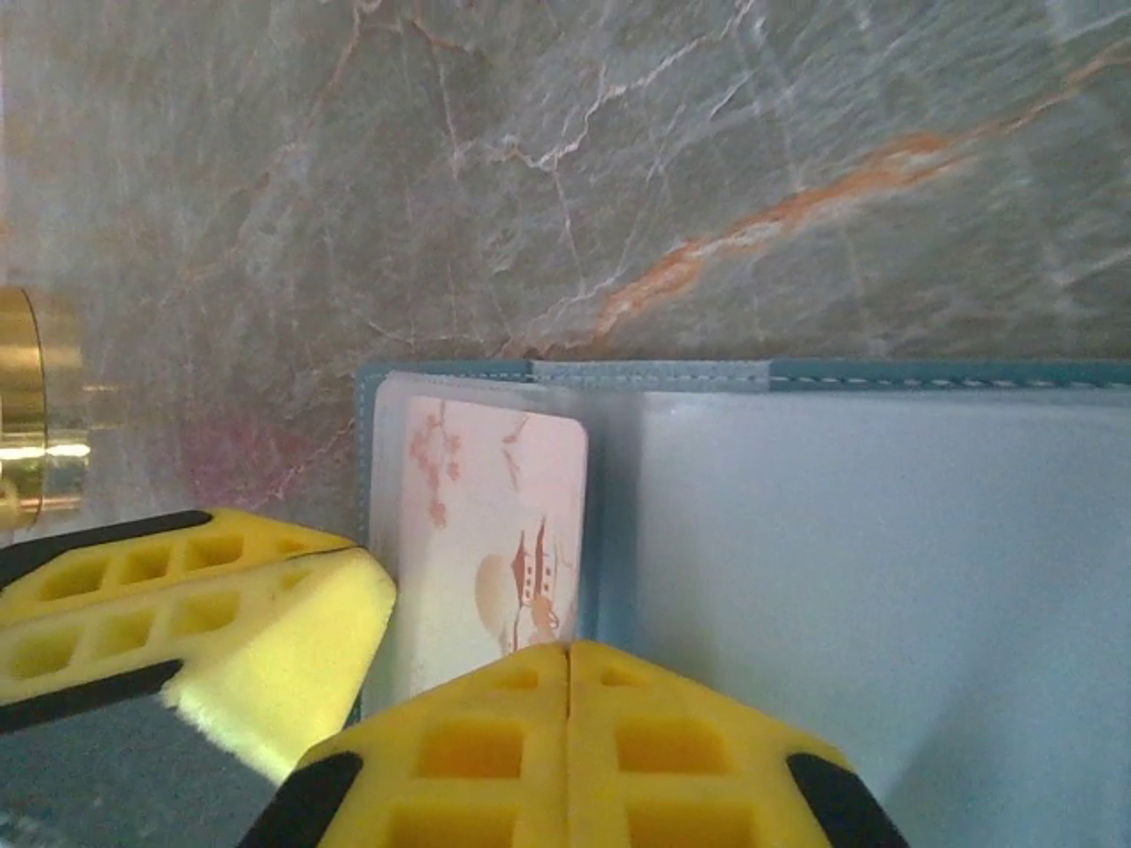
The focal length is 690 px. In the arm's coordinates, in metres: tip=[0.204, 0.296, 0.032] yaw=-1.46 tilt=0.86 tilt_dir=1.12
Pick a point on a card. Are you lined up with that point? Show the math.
Card: pixel (492, 486)
Spot straight below the gripper: (633, 654)
Error right in the image: about -0.023 m
Error up in the image: about 0.024 m
Image right, in the arm's axes = (cos(yaw), sin(yaw)) = (cos(-1.46), sin(-1.46)) = (0.111, -0.994)
Image up, in the arm's axes = (-sin(yaw), cos(yaw)) = (0.994, 0.111)
Move = error right * image right + error up * image up = -0.023 * (0.111, -0.994) + 0.024 * (0.994, 0.111) = (0.021, 0.026) m
Goal = tip + move = (0.204, 0.296) + (0.021, 0.026) = (0.225, 0.322) m
Distance to move = sqrt(0.021^2 + 0.026^2) = 0.033 m
Lined up (within 0.02 m)? 0.033 >= 0.02, so no
